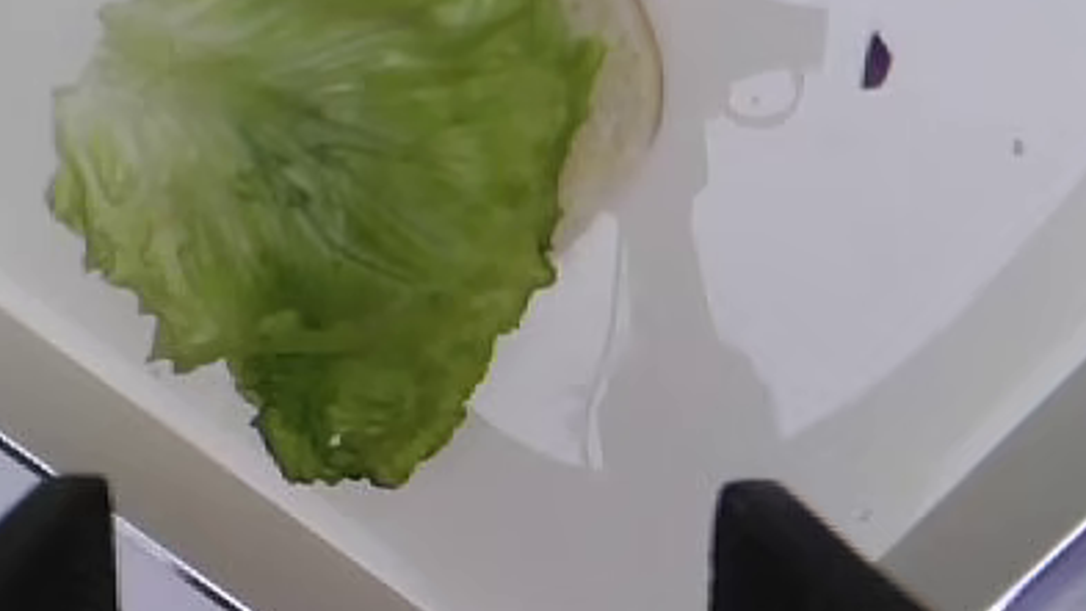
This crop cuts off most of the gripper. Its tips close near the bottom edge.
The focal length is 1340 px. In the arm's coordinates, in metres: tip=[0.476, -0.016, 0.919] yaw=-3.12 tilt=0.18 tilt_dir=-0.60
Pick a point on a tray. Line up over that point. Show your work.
Tray: pixel (940, 299)
Where the gripper would land: (506, 229)
Error right in the image ≈ 0.080 m
Error up in the image ≈ -0.019 m
Image right, in the arm's axes = (cos(yaw), sin(yaw)) = (cos(-3.12), sin(-3.12)) = (-1.000, -0.022)
Image up, in the arm's axes = (-sin(yaw), cos(yaw)) = (0.022, -1.000)
Move = error right × image right + error up × image up = 0.080 × (-1.000, -0.022) + (-0.019) × (0.022, -1.000) = (-0.080, 0.017) m
Goal = tip + move = (0.476, -0.016) + (-0.080, 0.017) = (0.396, 0.001) m
Distance to move = √((-0.080)² + 0.017²) = 0.082 m
Already lined up (within 0.02 m)? 0.082 ≥ 0.02, so no
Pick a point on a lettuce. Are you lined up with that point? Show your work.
Lettuce: pixel (313, 134)
Where the gripper would land: (506, 229)
Error right in the image ≈ -0.032 m
Error up in the image ≈ 0.017 m
Image right, in the arm's axes = (cos(yaw), sin(yaw)) = (cos(-3.12), sin(-3.12)) = (-1.000, -0.022)
Image up, in the arm's axes = (-sin(yaw), cos(yaw)) = (0.022, -1.000)
Move = error right × image right + error up × image up = -0.032 × (-1.000, -0.022) + 0.017 × (0.022, -1.000) = (0.032, -0.016) m
Goal = tip + move = (0.476, -0.016) + (0.032, -0.016) = (0.508, -0.032) m
Distance to move = √(0.032² + (-0.016)²) = 0.036 m
Lined up (within 0.02 m)? 0.036 ≥ 0.02, so no
